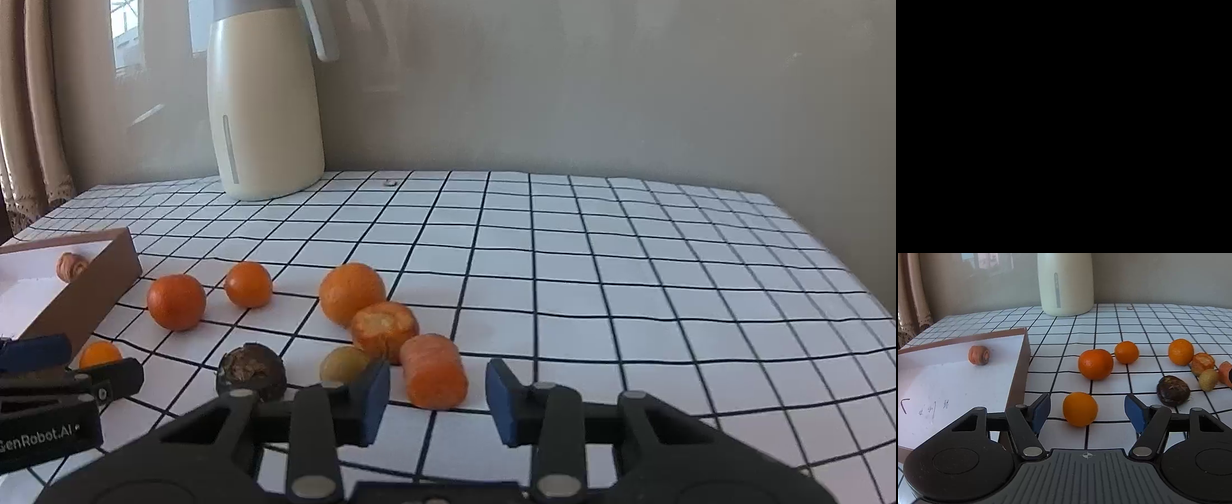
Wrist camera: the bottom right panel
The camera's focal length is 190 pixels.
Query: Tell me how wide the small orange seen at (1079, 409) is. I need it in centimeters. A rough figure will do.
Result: 3 cm.
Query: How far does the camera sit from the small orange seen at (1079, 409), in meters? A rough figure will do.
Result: 0.16 m.
